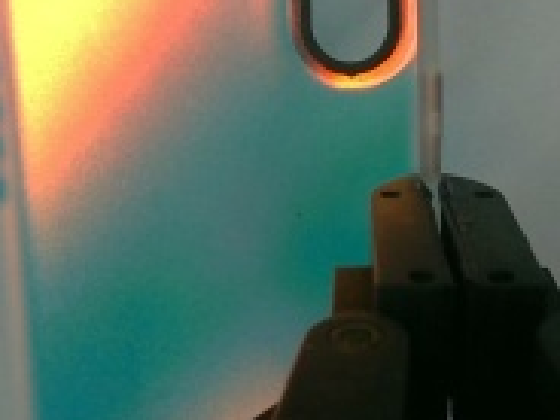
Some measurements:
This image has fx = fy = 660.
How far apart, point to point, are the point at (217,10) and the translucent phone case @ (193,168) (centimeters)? 2.9
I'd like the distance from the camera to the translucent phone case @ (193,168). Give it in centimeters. 12.7
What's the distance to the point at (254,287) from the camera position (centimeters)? 13.0
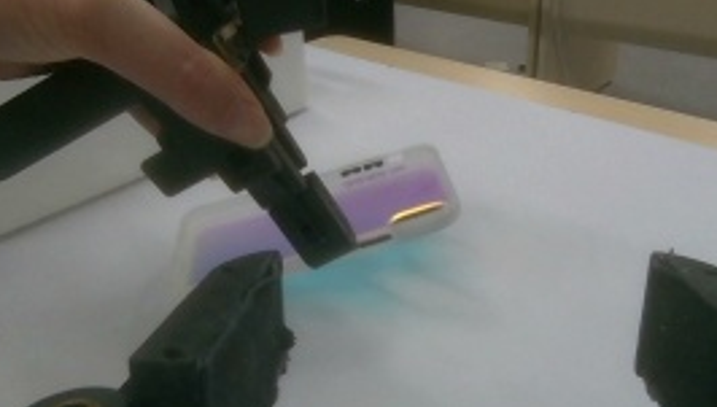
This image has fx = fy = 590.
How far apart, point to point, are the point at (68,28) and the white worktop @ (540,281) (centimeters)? 22.9
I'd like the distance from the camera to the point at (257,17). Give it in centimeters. 21.5
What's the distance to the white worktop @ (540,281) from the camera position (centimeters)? 29.3
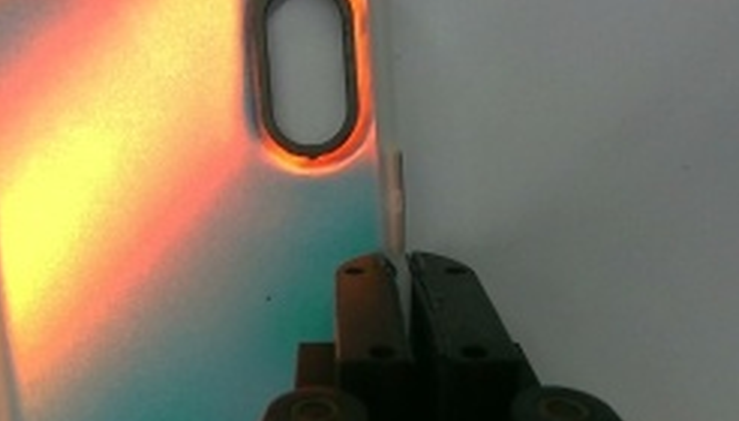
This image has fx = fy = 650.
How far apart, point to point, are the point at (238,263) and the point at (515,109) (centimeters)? 5.6
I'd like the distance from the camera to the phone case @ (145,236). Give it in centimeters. 11.2
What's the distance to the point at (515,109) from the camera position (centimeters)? 11.9
